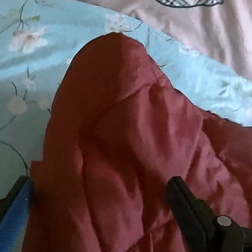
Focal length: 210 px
farther from camera: the red padded jacket at pixel (143, 172) than pixel (245, 191)? Answer yes or no.
Answer: No
Which sits further from the lens, pixel (106, 165) or pixel (227, 141)?
Answer: From the camera's viewpoint, the farther of pixel (227, 141) and pixel (106, 165) is pixel (227, 141).
Estimate the camera's range to pixel (191, 22).
Answer: The camera is separated from pixel (191, 22) by 43.2 centimetres.
